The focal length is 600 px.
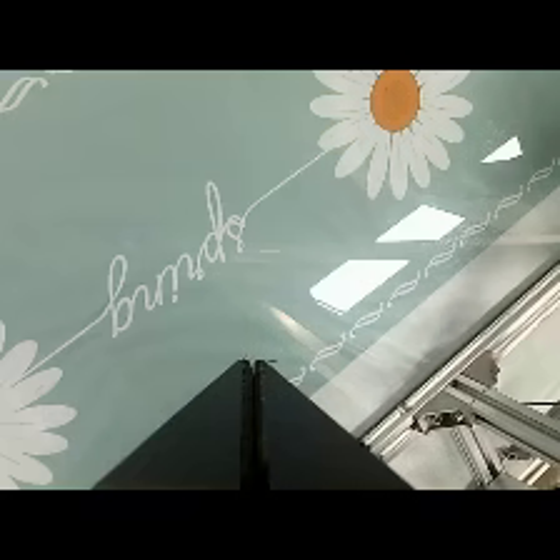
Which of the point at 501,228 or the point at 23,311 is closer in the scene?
the point at 23,311

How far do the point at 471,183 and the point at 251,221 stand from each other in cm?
17.0

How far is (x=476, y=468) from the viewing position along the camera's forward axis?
478 millimetres

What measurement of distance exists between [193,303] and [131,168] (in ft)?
0.275

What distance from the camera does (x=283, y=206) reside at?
359 millimetres

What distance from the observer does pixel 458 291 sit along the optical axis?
43.7 cm

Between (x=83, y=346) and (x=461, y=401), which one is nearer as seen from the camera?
(x=83, y=346)

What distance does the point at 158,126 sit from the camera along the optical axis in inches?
12.47

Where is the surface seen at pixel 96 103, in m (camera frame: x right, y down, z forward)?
(-0.083, -0.093, 0.301)

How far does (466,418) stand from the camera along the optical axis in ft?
1.452

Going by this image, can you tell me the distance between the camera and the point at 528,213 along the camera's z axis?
450mm

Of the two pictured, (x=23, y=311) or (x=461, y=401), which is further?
(x=461, y=401)

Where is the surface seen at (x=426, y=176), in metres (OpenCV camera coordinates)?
(0.110, -0.076, 0.401)

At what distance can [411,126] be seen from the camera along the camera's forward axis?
0.387 meters

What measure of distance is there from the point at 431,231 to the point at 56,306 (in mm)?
250

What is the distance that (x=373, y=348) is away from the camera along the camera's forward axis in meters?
0.414

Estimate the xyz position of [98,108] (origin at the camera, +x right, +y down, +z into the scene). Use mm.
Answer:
(-82, -91, 302)

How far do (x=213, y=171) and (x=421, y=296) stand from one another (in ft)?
0.586

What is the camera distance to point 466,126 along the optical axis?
0.406m
